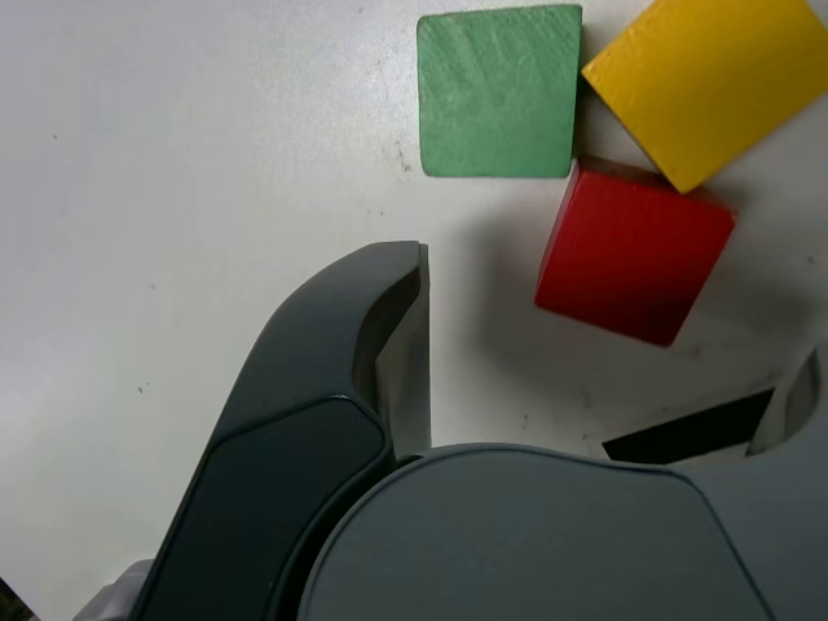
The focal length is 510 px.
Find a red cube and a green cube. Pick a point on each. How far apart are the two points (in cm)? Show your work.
Red cube: pixel (635, 252), depth ~ 12.9 cm
Green cube: pixel (500, 91), depth ~ 12.9 cm
Offset across the image ~ 5.4 cm
Depth offset = 12.9 - 12.9 = 0.0 cm
Straight-line distance = sqrt(offset across the image**2 + depth offset**2) = sqrt(5.4**2 + 0.0**2) = 5.4 cm
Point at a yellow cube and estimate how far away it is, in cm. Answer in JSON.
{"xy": [704, 78], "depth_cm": 11.2}
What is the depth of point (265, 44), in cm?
17.6
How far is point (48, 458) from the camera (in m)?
0.32
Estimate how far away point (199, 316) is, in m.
0.23
